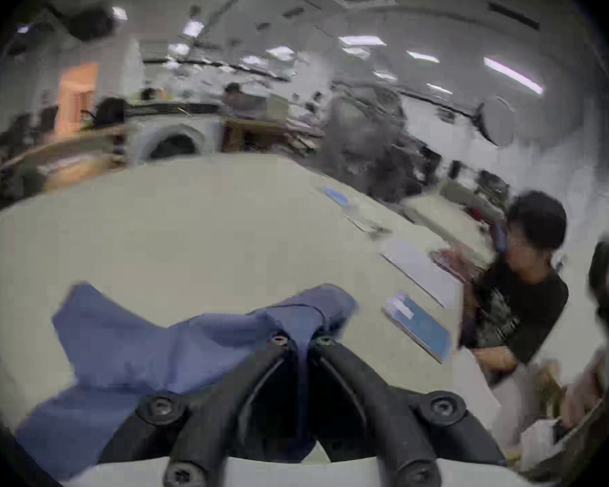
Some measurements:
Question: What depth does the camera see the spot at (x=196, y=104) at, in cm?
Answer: 84.7 cm

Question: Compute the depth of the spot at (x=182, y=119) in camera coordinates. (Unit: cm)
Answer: 83.4 cm

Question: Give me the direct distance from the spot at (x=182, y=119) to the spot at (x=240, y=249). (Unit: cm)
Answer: 108.9 cm

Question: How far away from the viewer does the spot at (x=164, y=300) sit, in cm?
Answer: 18.8 cm

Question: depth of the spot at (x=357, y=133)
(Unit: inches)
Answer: 38.9 in

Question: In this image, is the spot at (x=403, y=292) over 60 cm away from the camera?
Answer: No

